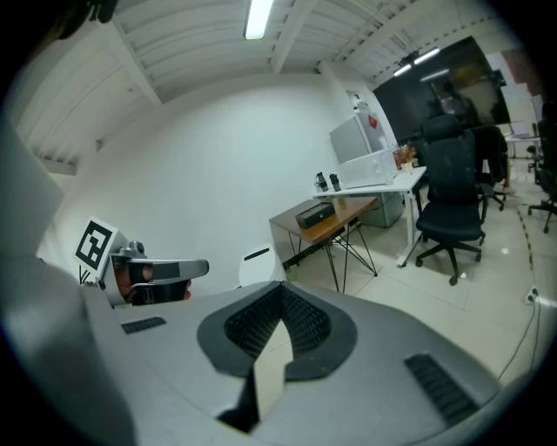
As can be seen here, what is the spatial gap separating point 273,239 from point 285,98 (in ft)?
6.428

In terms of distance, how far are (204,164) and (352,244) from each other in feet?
6.762

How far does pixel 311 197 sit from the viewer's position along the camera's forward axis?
172.8 centimetres

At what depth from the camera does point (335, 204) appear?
1065 mm

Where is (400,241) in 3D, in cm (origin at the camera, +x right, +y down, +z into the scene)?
(136.9, 25.0, 117.6)

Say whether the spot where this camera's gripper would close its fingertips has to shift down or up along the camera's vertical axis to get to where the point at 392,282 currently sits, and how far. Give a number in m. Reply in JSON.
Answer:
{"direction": "down", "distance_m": 0.478}

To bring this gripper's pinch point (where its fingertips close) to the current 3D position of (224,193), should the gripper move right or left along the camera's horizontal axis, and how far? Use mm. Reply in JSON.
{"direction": "left", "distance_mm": 616}

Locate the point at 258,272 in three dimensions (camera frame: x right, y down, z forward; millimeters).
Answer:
(-195, 459, 1095)

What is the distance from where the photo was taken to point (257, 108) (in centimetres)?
137.7

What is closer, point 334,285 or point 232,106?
point 334,285

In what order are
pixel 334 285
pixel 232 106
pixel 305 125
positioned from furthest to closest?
1. pixel 305 125
2. pixel 232 106
3. pixel 334 285

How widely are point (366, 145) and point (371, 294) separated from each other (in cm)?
154.9

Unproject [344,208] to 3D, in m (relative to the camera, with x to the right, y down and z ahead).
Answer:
(0.456, -0.080, 0.882)

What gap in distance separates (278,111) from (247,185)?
3.639ft

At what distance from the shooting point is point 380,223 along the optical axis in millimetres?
1534

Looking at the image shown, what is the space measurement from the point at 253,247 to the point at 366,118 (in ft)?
6.894

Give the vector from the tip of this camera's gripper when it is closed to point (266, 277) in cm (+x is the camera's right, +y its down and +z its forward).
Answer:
(-10.2, 40.9, 89.3)

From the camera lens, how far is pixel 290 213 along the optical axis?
4.616 feet

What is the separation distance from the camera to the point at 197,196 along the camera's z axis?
131.1 cm

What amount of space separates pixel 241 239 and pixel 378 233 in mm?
1756

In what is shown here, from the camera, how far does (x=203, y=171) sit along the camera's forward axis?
4.270 feet

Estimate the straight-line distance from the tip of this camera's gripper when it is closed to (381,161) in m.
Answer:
1.161

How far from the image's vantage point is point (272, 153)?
150.9 cm

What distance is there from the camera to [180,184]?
1.238 m

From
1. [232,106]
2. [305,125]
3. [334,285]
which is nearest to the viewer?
[334,285]

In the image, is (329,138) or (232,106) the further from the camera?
(329,138)

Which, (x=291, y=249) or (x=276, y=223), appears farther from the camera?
(x=291, y=249)
